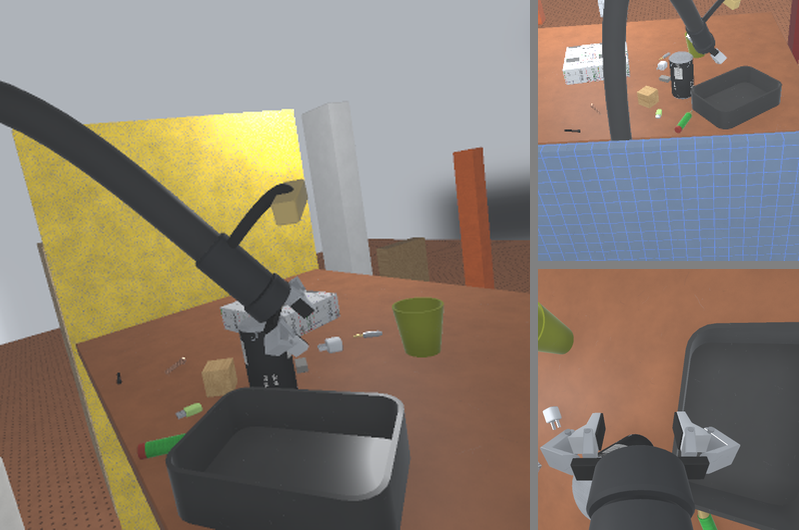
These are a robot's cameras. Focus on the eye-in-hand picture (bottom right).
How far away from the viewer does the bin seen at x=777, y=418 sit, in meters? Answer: 0.245
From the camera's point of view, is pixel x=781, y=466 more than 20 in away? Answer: no
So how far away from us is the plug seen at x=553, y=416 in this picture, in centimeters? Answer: 26.8
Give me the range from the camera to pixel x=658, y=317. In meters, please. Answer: 0.265
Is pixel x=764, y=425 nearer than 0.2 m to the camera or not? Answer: no
